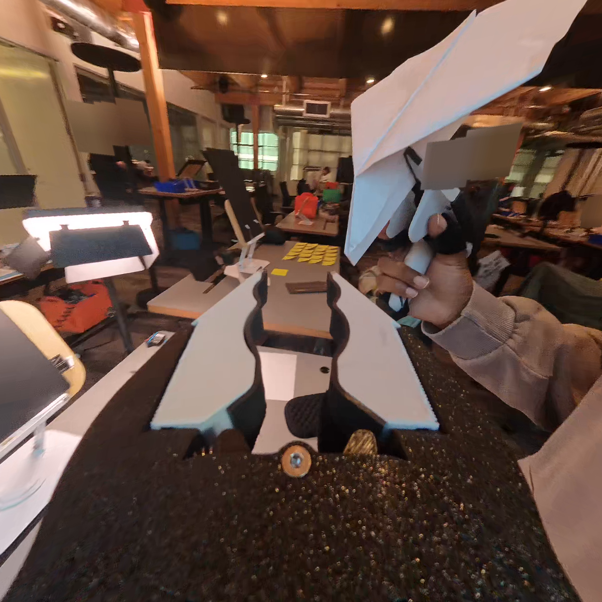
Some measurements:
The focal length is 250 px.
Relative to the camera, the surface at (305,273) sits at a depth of 4.7 ft.
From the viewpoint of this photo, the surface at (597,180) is 13.4 ft away.
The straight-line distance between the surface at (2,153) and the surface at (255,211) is 12.8 ft.
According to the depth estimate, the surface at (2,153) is 9.9 ft from the camera.
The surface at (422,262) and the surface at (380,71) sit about 13.1 ft from each other.
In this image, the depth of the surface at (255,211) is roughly 4.7 ft.
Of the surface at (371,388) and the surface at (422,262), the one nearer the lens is the surface at (371,388).
